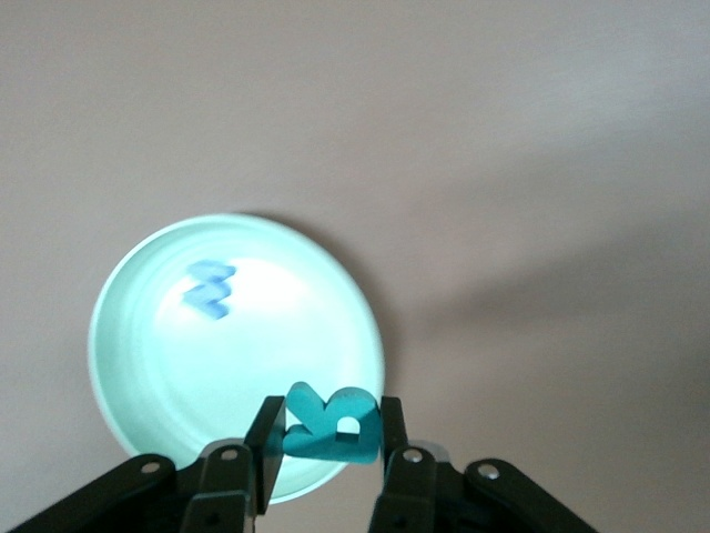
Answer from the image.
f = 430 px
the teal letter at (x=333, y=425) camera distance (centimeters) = 14.7
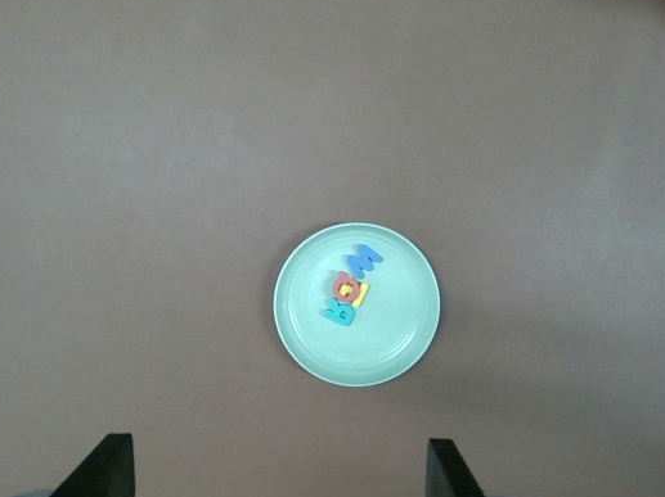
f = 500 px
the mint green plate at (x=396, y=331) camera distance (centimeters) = 61.5
